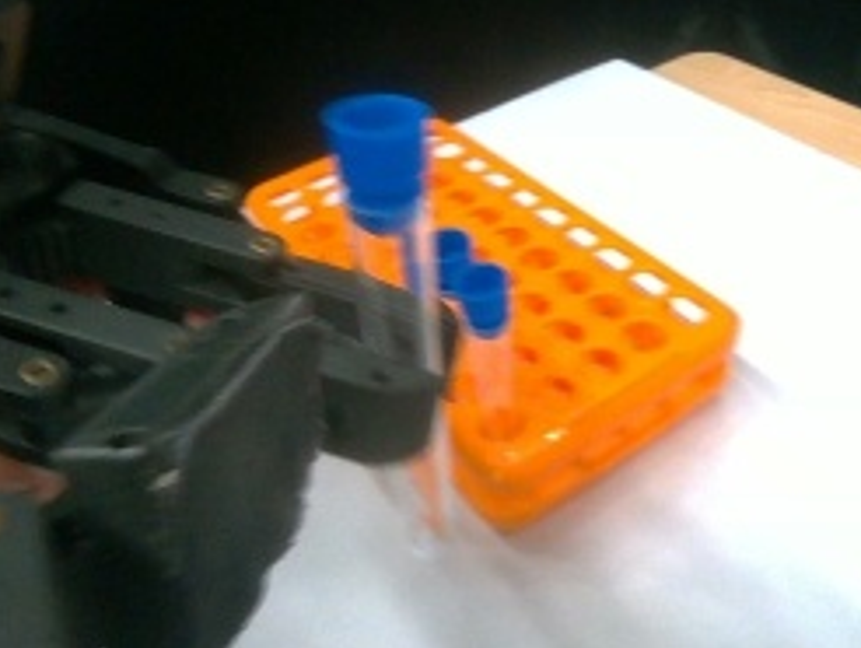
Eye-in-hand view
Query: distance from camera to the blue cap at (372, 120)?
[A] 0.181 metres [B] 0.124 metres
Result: [B] 0.124 metres
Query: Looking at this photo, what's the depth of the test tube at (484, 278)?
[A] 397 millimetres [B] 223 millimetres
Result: [B] 223 millimetres
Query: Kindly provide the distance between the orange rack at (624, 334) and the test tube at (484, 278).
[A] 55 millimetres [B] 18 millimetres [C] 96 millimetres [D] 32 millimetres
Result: [C] 96 millimetres
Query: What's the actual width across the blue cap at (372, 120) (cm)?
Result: 1.4 centimetres
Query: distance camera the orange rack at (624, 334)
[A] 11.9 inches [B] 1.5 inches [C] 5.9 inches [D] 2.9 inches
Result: [A] 11.9 inches
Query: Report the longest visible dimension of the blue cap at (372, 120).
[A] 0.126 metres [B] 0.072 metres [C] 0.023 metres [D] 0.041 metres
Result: [C] 0.023 metres
